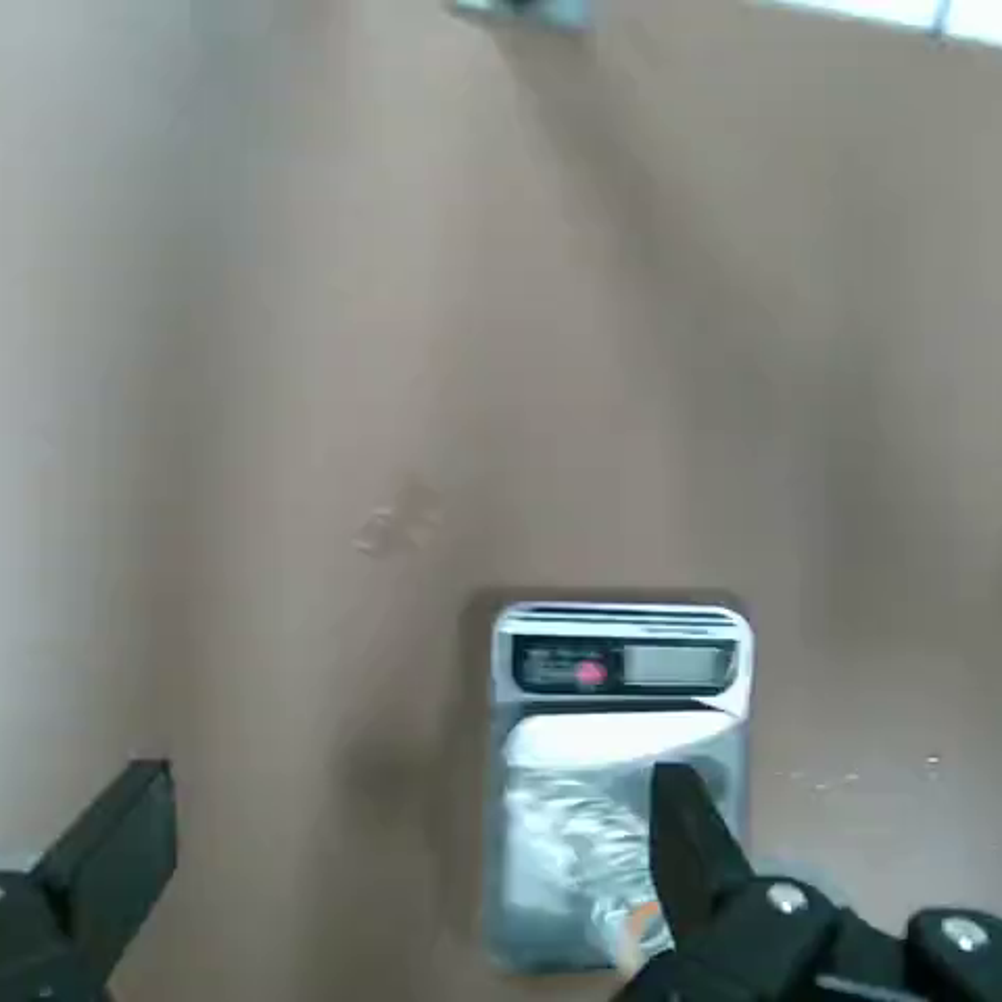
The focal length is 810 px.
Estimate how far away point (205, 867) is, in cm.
42.8
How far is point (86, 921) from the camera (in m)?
0.114
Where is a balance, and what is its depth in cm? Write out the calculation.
Location: (621, 708)
Edge pixels: (610, 964), (623, 597)
Size in pixels = √((623 - 610)² + (964 - 597)²) = 367 px
Actual size ≈ 20.5 cm
Depth = focal length · actual size / size in pixels = 810 · 20.5 / 367 = 45.2 cm
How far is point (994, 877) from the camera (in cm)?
50.7
